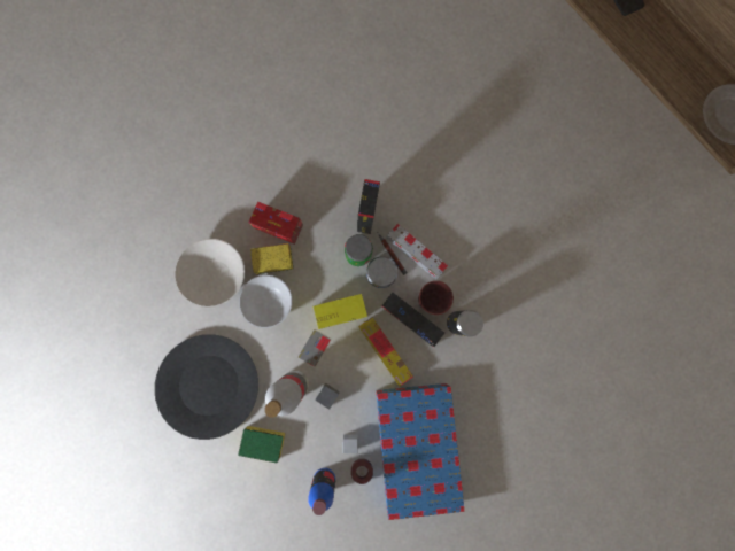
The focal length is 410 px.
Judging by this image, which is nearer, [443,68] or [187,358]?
[187,358]

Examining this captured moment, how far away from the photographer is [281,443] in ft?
3.40

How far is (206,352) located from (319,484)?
17.57 inches

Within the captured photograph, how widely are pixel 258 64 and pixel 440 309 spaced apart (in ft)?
2.87

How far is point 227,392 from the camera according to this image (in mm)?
1075

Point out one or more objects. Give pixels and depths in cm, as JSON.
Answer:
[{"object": "plate", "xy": [206, 387], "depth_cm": 107.5}, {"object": "can", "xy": [381, 272], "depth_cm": 109.3}, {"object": "jar", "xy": [358, 250], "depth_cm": 103.0}]

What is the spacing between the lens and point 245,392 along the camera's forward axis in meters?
1.07

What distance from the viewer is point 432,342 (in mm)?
1074

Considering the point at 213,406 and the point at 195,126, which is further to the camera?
the point at 195,126

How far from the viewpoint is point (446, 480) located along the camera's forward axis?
3.345ft

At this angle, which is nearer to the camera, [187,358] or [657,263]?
[187,358]

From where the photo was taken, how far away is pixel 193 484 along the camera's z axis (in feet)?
3.45

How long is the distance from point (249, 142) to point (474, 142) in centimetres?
64.7

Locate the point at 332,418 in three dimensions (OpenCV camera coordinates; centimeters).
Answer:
(-9.3, 38.0, 108.1)

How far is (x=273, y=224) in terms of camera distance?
1.05 meters

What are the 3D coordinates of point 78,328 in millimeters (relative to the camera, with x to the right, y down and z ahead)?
(-771, 142, 1084)

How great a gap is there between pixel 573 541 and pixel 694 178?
3.523 feet

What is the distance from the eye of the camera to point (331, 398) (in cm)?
104.3
